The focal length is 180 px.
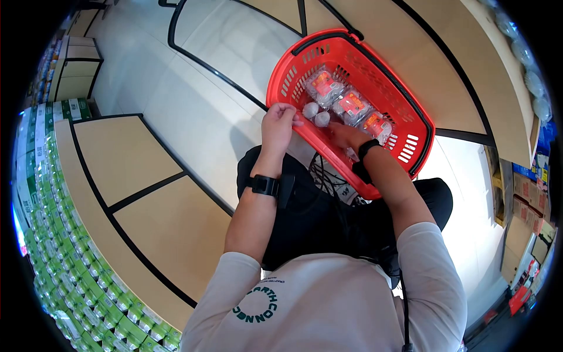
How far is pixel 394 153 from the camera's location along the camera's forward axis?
54.4cm

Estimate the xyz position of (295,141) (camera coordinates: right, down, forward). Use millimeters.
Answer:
(37, -180, 792)

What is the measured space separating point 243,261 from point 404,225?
1.045ft

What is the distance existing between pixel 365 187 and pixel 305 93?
0.45 m

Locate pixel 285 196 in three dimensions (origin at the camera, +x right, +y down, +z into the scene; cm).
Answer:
(-0.4, 2.9, 35.3)

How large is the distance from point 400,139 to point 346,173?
28.4 cm

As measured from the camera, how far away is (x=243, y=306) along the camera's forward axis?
0.23 m

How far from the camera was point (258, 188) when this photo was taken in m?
0.35

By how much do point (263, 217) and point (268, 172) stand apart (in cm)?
9.3

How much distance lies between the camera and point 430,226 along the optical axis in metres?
0.23

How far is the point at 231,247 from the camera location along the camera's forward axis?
352 mm

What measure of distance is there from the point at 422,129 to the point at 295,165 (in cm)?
39.8

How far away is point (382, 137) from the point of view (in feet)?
1.85

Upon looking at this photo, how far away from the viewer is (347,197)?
0.82 m

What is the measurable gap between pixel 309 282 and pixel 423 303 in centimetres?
19.5

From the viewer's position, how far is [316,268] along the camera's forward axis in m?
0.31

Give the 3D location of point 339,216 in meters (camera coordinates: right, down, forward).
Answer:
(0.117, 0.078, 0.389)

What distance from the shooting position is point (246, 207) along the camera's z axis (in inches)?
13.93
